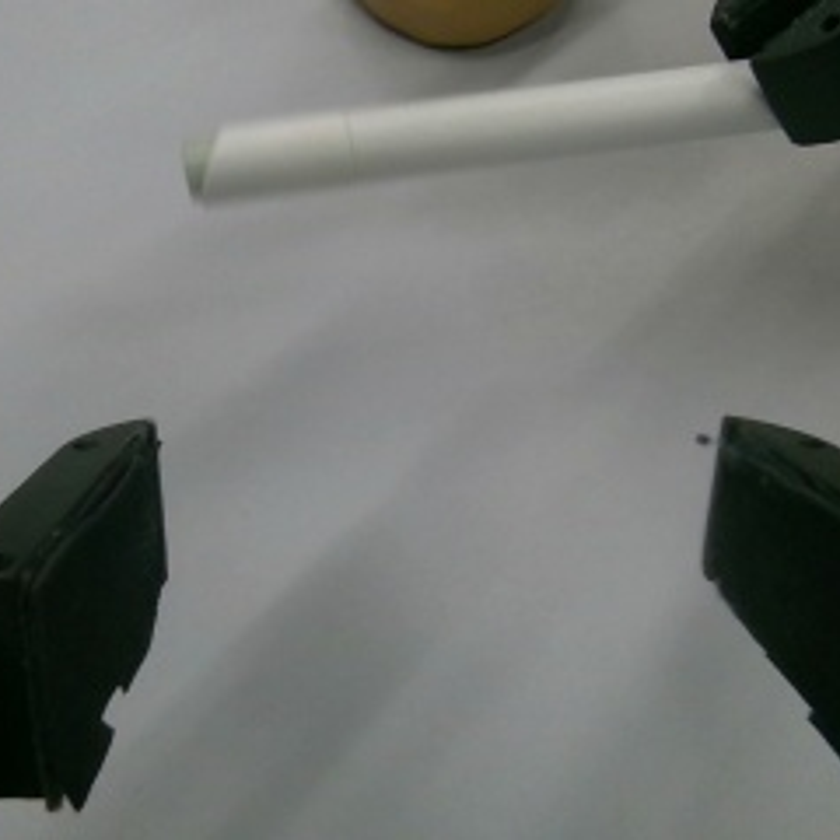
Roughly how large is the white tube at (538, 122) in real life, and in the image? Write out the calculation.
Real size ≈ 9.9 cm
Opposite edges: (187, 167), (760, 94)
Size in the image = √((760 − 187)² + (167 − 94)²) = 578 px
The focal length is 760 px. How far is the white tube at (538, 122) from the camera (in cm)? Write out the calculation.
Distance from the camera = focal length × real size ÷ size in the image = 760 × 9.9 ÷ 578 = 13.0 cm
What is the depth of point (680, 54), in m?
0.237
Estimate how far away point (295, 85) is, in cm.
22.7
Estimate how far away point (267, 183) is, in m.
0.127
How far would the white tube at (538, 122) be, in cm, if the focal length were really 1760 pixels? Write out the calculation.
Distance from the camera = focal length × real size ÷ size in the image = 1760 × 9.9 ÷ 578 = 30.1 cm
